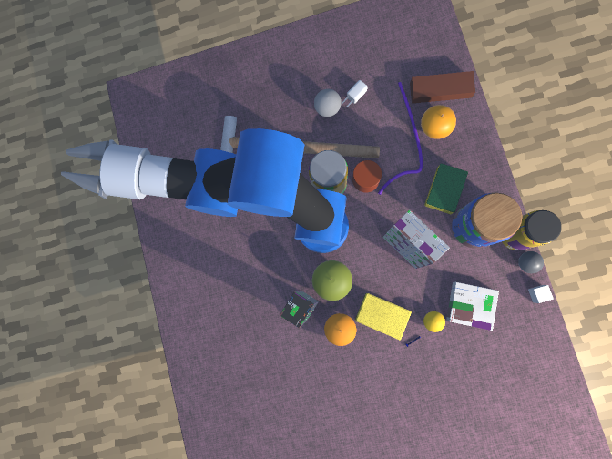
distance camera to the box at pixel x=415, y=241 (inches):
31.6
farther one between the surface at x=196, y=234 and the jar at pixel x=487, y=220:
surface at x=196, y=234
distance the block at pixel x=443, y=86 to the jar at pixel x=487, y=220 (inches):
12.4
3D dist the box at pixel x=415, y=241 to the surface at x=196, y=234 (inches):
18.5
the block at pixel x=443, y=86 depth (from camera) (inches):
39.0
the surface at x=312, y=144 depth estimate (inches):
39.2
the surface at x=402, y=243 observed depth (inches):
34.1
